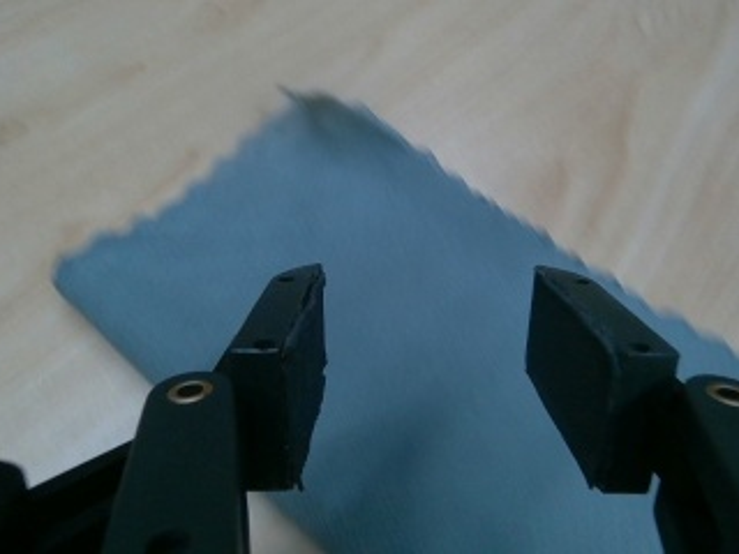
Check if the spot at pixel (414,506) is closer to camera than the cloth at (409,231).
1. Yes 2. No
1
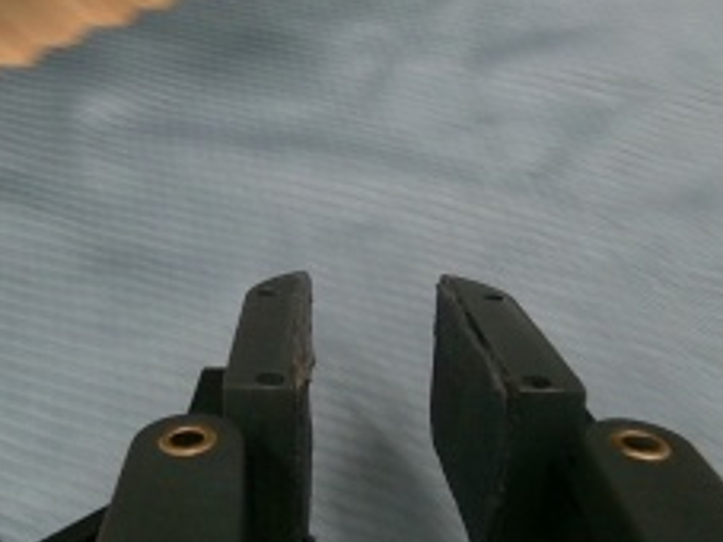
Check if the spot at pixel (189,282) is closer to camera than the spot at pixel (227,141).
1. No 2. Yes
2
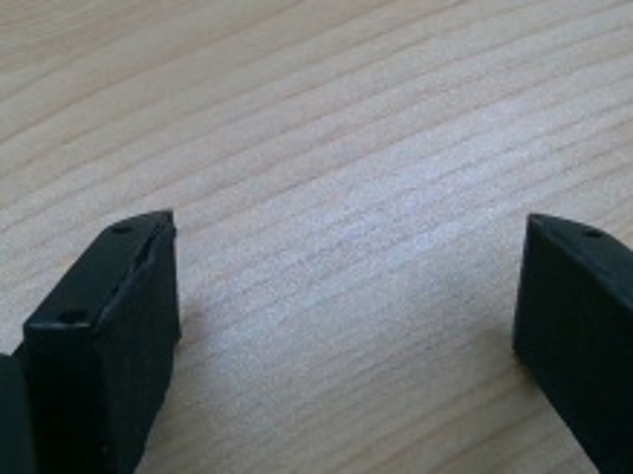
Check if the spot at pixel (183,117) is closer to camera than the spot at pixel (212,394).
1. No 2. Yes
1
